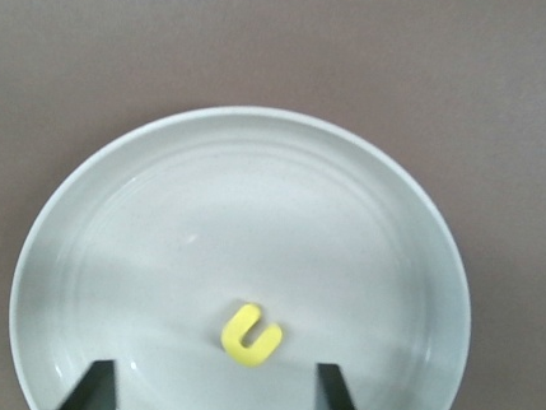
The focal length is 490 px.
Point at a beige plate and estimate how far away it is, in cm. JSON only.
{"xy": [211, 409], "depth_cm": 24.3}
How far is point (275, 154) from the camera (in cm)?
21.3
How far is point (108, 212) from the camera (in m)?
0.218
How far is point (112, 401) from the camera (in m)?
0.152
